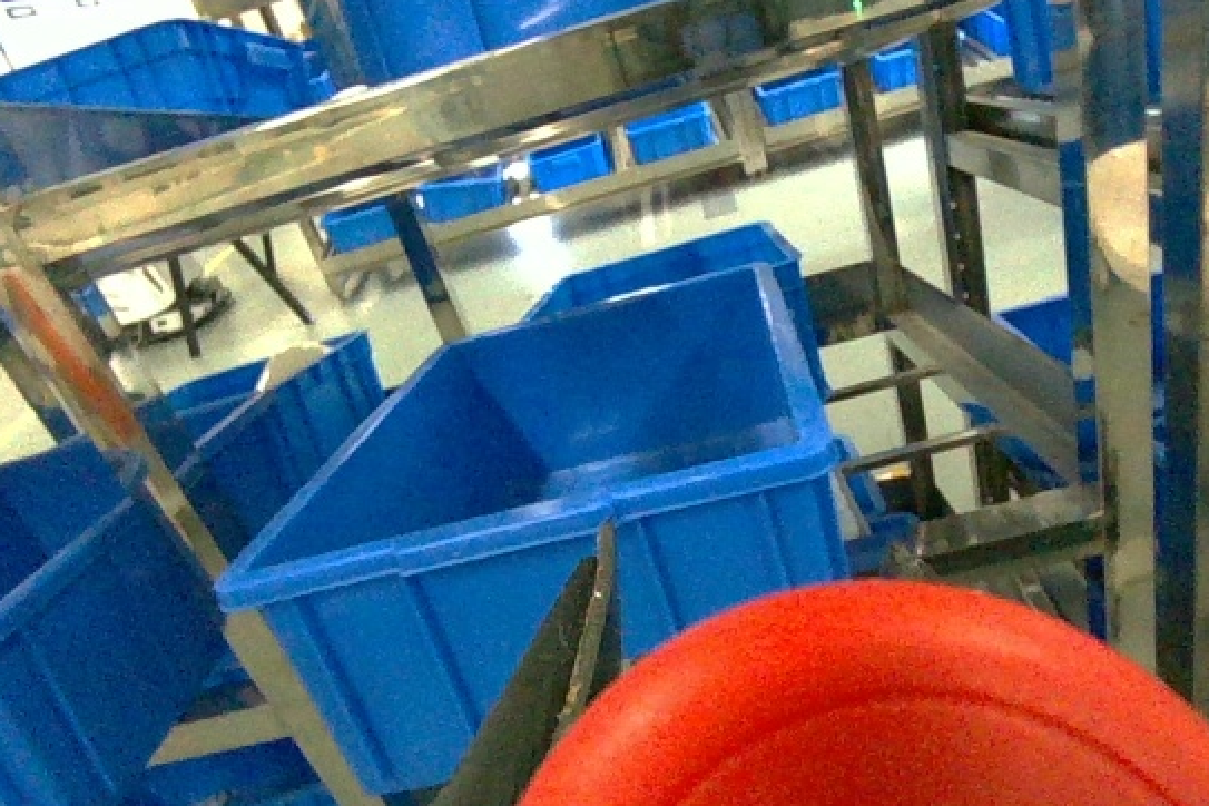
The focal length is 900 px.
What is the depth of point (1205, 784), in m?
0.07
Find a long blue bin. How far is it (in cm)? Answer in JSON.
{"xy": [408, 577], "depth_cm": 48.0}
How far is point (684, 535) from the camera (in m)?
0.47
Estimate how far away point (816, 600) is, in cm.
8.0
